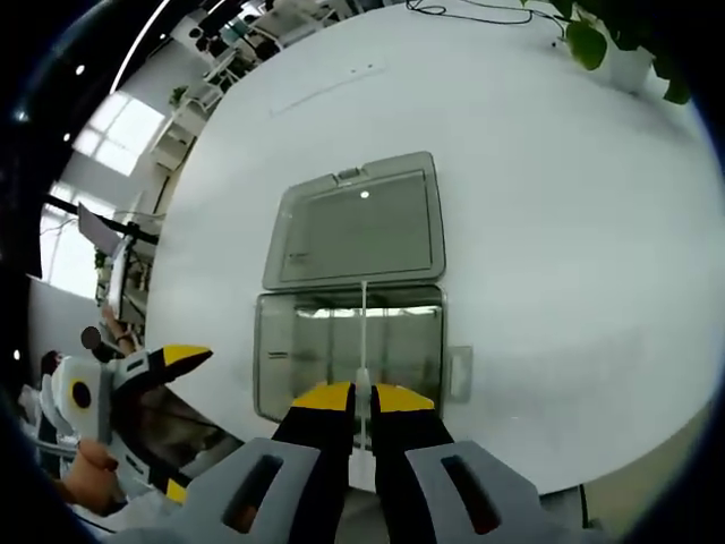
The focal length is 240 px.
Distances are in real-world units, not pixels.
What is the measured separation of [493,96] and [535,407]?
0.327 metres

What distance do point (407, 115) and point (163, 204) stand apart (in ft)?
15.020

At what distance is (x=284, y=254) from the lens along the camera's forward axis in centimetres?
22.6

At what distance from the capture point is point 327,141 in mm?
284

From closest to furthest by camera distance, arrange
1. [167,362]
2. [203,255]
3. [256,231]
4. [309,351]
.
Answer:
[167,362], [309,351], [256,231], [203,255]

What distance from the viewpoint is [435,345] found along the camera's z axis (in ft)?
0.573

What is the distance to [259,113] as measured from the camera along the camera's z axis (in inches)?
16.53

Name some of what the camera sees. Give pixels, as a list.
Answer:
- clear divider [363, 329]

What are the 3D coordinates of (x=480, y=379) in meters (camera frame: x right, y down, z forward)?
(0.089, 0.077, 0.155)

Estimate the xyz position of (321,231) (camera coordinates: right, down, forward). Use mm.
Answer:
(-39, -42, 218)

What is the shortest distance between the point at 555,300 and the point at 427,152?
0.161 metres

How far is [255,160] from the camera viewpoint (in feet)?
1.167

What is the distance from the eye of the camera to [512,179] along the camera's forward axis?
0.572 feet

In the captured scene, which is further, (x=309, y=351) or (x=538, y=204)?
(x=309, y=351)

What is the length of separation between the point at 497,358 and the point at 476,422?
53 mm

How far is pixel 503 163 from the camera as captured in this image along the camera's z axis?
18.0 cm

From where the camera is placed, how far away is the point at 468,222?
0.186 m

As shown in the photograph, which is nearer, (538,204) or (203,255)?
(538,204)
